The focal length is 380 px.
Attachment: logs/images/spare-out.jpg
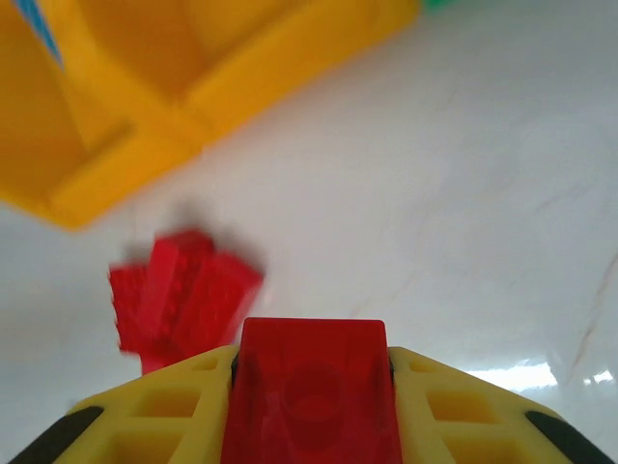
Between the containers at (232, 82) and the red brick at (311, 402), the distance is 13.9 centimeters.
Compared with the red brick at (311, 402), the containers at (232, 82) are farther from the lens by 9.0 centimeters.
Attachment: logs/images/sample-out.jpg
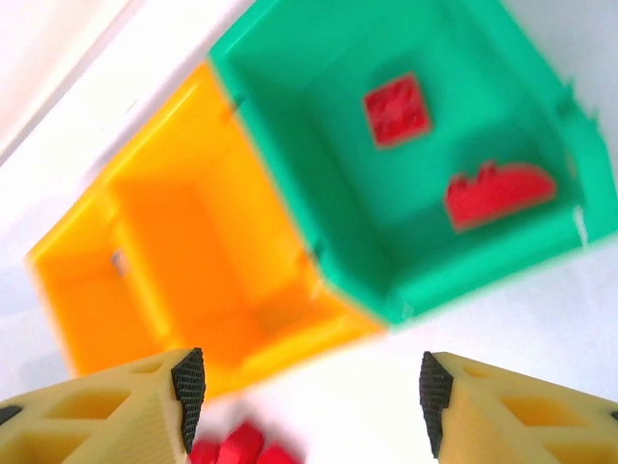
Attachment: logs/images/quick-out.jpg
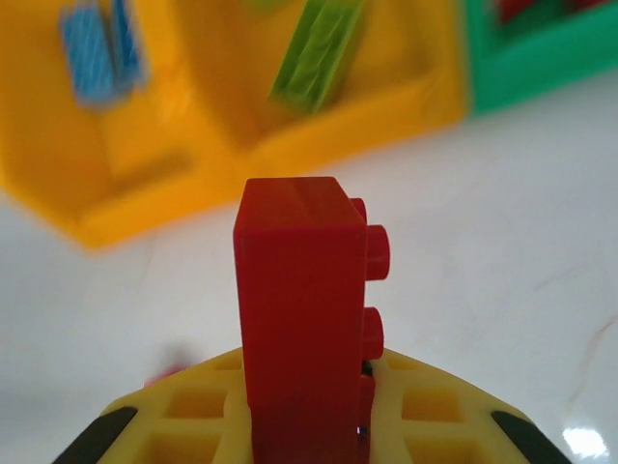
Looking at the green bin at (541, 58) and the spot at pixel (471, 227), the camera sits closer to the green bin at (541, 58).
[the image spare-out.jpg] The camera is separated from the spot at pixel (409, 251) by 19.1 centimeters.
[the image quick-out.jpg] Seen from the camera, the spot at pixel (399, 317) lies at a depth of 21.8 centimeters.
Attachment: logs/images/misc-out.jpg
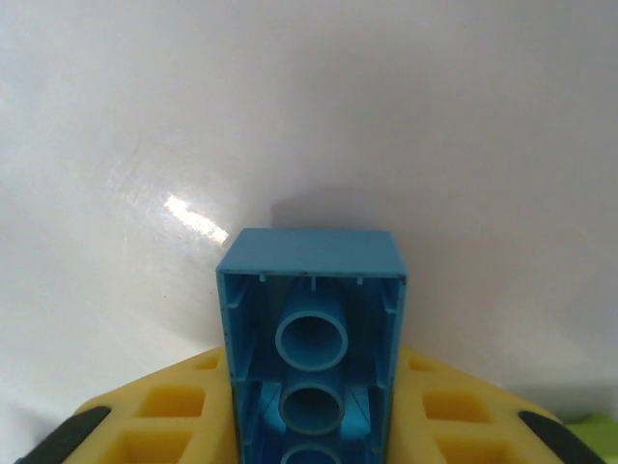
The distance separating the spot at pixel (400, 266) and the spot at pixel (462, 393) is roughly 2.7 centimeters.
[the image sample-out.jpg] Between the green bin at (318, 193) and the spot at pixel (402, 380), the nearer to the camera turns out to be the green bin at (318, 193).
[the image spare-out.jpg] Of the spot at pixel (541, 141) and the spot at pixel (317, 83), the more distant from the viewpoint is the spot at pixel (317, 83).
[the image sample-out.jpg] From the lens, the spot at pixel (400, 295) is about 20.0 centimeters away.
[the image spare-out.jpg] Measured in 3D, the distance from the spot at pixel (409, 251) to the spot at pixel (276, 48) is 11.2 centimeters.
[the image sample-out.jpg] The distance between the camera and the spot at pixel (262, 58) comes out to 21.2 centimeters.
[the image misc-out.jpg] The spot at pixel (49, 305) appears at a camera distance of 10.2 centimeters.
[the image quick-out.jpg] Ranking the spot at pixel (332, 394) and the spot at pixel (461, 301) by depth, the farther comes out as the spot at pixel (461, 301).
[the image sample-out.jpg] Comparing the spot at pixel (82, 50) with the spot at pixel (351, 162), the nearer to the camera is the spot at pixel (351, 162).
